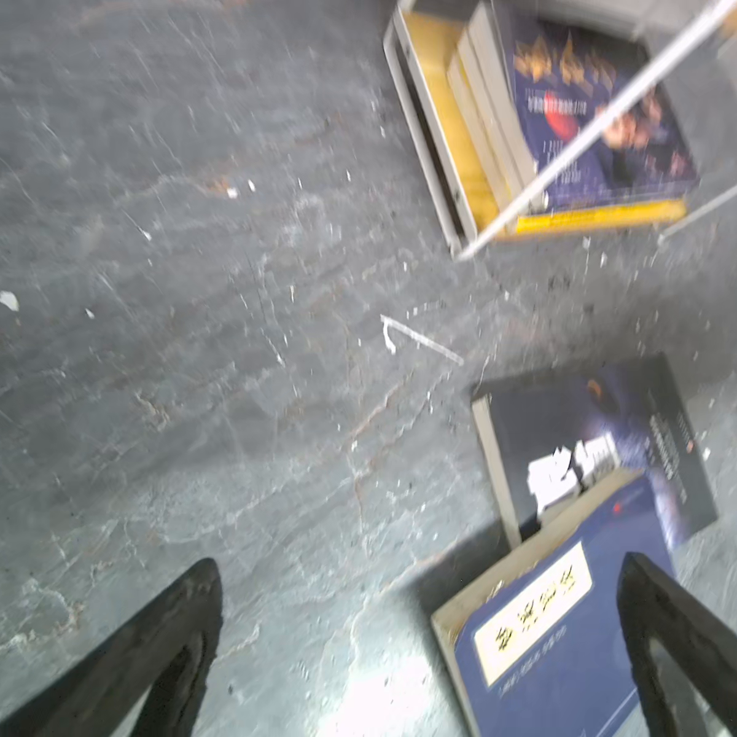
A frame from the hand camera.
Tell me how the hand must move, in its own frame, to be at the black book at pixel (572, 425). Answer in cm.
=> 11.4 centimetres right, 9.8 centimetres down, 19.2 centimetres forward
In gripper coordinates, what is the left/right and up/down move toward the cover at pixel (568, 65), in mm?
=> 114 millimetres right, 130 millimetres up
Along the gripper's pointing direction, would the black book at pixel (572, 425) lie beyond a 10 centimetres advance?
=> yes
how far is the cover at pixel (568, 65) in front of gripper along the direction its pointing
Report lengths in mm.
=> approximately 318 millimetres
